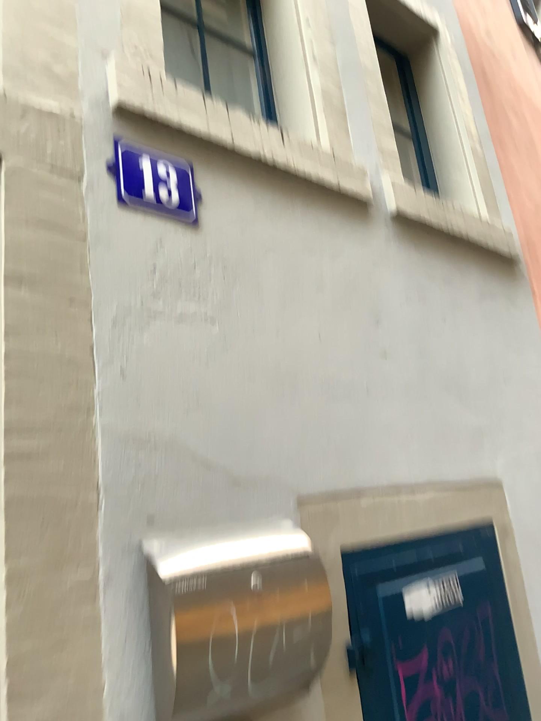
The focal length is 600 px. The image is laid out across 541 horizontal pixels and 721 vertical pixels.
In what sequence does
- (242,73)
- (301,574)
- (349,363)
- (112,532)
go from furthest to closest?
(242,73) → (349,363) → (301,574) → (112,532)

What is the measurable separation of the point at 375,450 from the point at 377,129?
3.82 ft

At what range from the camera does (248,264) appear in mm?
1491

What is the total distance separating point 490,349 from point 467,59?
1596 millimetres

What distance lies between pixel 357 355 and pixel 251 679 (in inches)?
35.1

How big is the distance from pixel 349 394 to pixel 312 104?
3.14 ft

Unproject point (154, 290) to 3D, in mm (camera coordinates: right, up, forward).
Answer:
(-248, 145, 1285)

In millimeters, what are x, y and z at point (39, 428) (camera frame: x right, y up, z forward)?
(-398, -119, 1037)

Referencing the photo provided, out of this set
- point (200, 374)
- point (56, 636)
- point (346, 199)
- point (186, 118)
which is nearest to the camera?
point (56, 636)

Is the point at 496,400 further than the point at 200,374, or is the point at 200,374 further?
the point at 496,400

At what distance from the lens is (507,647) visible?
1793 millimetres

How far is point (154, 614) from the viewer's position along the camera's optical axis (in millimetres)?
1081

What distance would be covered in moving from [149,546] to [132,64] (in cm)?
108

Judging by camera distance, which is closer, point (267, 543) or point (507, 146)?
point (267, 543)

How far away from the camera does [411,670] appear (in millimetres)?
1484

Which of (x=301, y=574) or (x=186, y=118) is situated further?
(x=186, y=118)

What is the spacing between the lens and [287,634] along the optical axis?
1137 millimetres

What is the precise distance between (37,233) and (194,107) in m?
0.58

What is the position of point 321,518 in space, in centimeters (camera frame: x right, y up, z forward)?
(12, -38, 142)

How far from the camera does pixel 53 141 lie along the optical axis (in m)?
1.22

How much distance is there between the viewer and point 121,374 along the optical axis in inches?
46.2

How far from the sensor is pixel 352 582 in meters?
1.44

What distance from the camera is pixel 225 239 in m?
1.46
